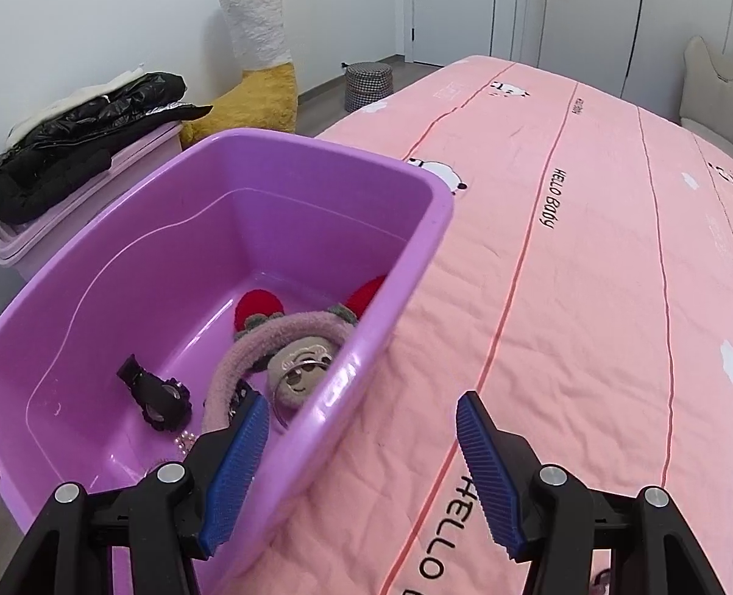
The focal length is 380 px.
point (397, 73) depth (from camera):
2.41 m
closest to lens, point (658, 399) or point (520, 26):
point (658, 399)
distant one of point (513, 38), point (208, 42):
point (513, 38)
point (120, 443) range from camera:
0.31 m
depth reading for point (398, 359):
0.38 m
